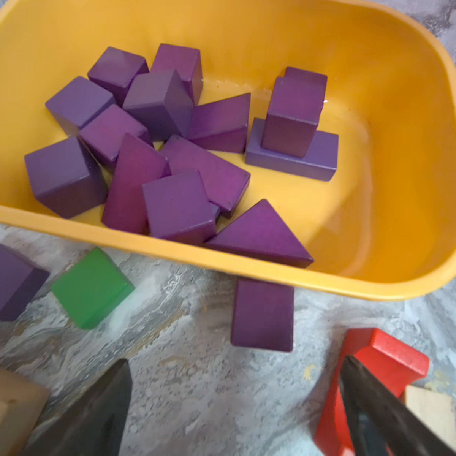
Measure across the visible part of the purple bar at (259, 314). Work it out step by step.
Real size: about 2.9 cm
Edges: (233, 311), (293, 318)
Size in the image = sqrt((293 - 233)^2 + (318 - 311)^2) = 60 px
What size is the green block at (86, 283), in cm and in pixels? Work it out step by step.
Real size: about 3.1 cm
Edges: (72, 266), (110, 312)
Size in the image = sqrt((110 - 72)^2 + (312 - 266)^2) = 60 px
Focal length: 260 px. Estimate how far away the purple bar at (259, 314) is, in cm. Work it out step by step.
Depth = focal length * real size / size in the image = 260 * 2.9 / 60 = 12.6 cm
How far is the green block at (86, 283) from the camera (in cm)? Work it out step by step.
Depth = focal length * real size / size in the image = 260 * 3.1 / 60 = 13.4 cm
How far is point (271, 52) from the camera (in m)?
0.181
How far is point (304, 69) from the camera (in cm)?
18.7
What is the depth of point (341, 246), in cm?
16.3
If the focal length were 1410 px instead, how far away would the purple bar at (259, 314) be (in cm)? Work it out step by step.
Depth = focal length * real size / size in the image = 1410 * 2.9 / 60 = 68.2 cm
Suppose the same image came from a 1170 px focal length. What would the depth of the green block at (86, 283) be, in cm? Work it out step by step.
Depth = focal length * real size / size in the image = 1170 * 3.1 / 60 = 60.5 cm
